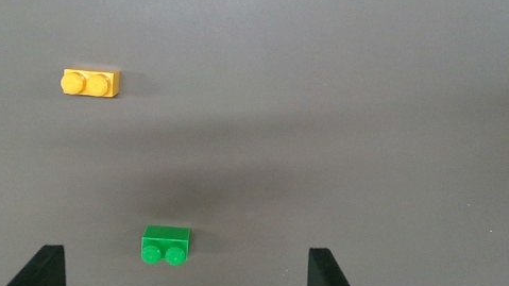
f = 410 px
After rotating the picture half a turn, is the yellow block @ (89, 83) on the right or left of the green two-stud brick @ (166, 244)? right
Turning the photo 90 degrees so its left edge becomes the bottom, would the green two-stud brick @ (166, 244) be above or below the gripper? below
If you swept your eyes down from the top edge of the picture, which of the yellow block @ (89, 83) or the green two-stud brick @ (166, 244) would you come to first? the yellow block
If the gripper pulled the yellow block @ (89, 83) sideways toward itself, which way would the yellow block @ (89, 83) slide, left or right, from the camera's view? right
